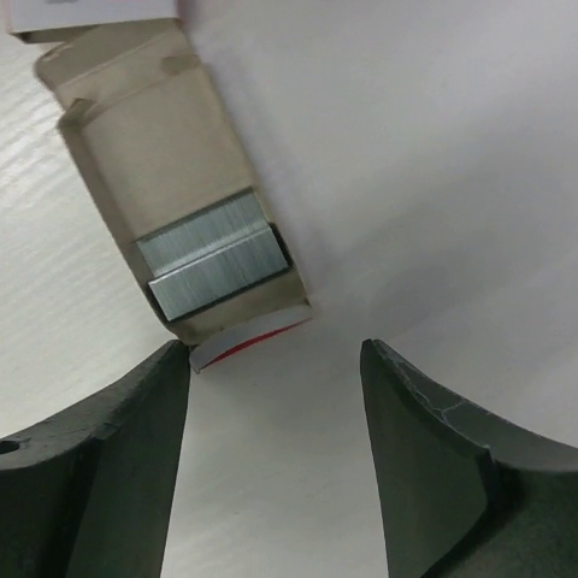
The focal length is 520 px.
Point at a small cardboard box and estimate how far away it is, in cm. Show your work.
Pixel: (146, 129)
Edge pixels: (105, 220), (244, 152)
Size in pixels = sqrt((244 - 105)^2 + (220 - 152)^2) = 155 px
Actual size: about 4.2 cm
Depth = focal length * actual size / size in pixels = 520 * 4.2 / 155 = 14.1 cm
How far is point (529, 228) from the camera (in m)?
0.15
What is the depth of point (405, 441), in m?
0.10
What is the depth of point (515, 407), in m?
0.16
